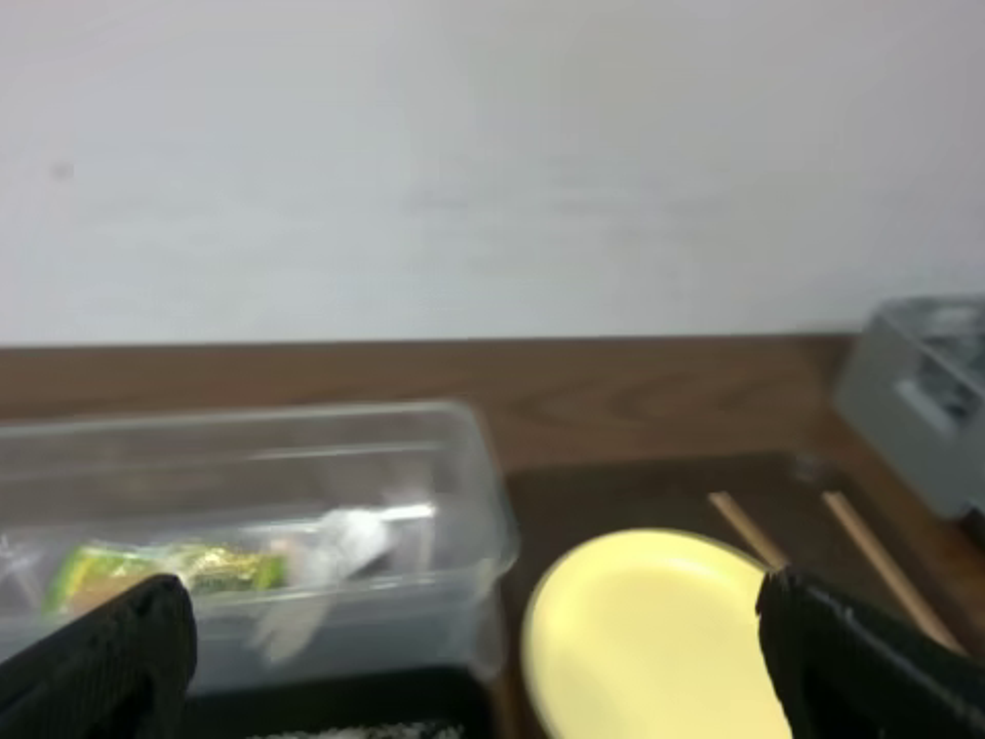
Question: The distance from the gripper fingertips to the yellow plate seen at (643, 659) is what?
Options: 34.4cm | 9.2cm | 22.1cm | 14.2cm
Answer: 34.4cm

